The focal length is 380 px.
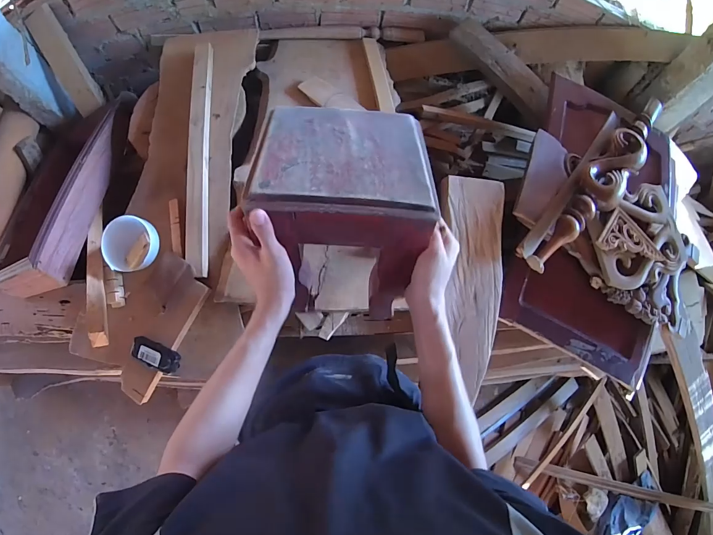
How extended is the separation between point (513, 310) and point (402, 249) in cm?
40.5

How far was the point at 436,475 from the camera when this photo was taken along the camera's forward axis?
0.31m

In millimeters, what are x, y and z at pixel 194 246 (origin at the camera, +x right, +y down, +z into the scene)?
(-326, -46, 716)

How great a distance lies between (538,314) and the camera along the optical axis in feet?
2.45

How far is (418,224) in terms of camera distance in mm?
452

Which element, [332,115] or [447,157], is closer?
[332,115]

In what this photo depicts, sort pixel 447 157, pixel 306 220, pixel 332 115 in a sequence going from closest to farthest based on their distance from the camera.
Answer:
pixel 306 220, pixel 332 115, pixel 447 157

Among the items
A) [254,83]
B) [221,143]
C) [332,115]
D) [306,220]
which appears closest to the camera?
[306,220]

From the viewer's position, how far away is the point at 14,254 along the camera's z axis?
705 millimetres

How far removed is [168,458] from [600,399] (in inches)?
67.54

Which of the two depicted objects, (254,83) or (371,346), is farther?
(254,83)

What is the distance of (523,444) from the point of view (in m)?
1.55

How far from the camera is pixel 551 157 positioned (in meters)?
0.77

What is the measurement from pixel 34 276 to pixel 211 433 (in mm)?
580

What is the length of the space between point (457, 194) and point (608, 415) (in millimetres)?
1425

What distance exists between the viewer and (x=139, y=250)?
26.85 inches

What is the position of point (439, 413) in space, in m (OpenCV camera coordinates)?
(0.117, 0.189, 0.471)

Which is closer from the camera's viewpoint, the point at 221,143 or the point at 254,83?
the point at 221,143

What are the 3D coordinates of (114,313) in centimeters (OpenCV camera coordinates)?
(-53.0, 9.6, 70.7)

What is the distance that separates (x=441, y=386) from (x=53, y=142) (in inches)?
51.55

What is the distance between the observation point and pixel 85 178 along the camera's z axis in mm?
717

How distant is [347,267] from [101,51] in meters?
1.03

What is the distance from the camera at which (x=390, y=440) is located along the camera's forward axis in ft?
1.24
